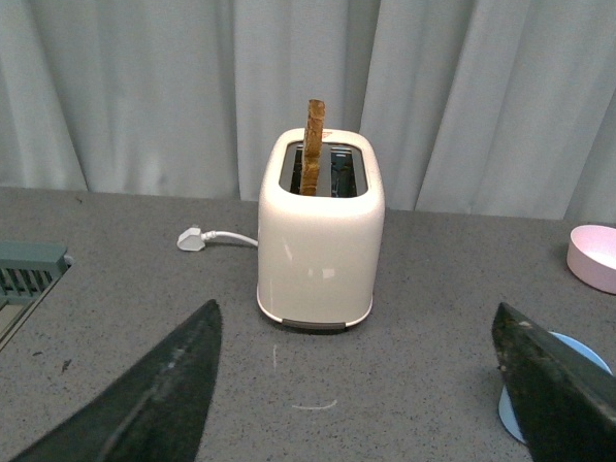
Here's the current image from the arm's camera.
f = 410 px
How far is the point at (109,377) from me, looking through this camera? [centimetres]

40.9 cm

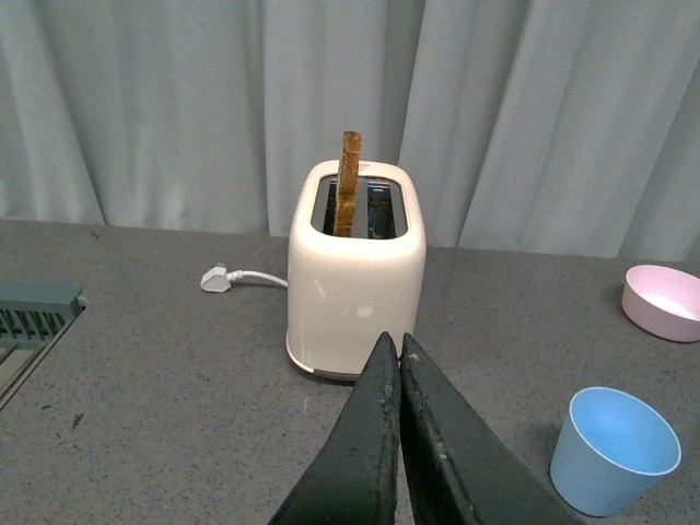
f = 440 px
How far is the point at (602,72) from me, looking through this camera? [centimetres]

55.6 cm

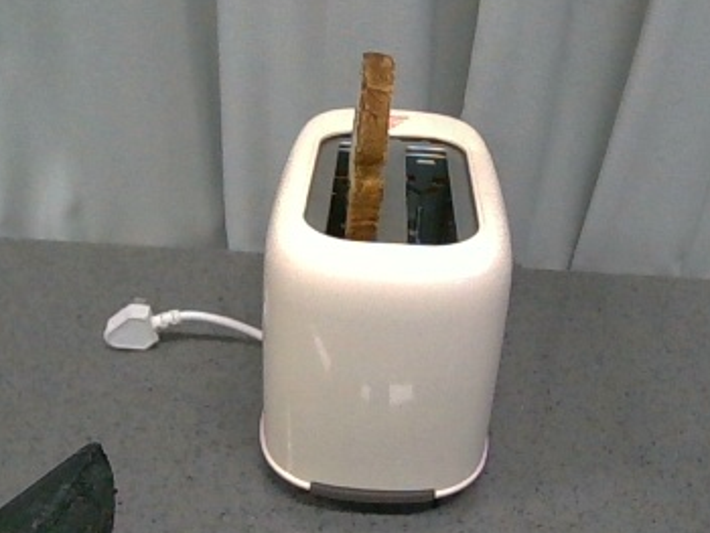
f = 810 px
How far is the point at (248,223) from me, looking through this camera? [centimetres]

71.9 cm

